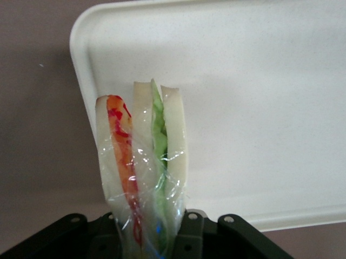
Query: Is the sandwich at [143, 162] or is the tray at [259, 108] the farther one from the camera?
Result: the tray
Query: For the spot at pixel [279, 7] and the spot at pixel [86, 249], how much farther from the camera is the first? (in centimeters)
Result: 7.1 cm
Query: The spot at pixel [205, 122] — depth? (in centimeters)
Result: 21.2 cm
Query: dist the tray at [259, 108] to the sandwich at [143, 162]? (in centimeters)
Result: 15.3 cm
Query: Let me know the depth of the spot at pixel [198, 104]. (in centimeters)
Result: 20.4 cm
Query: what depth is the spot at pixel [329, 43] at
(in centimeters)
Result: 18.8 cm
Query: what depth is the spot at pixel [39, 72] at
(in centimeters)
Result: 18.5 cm
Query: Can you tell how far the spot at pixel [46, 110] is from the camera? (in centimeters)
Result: 20.0 cm
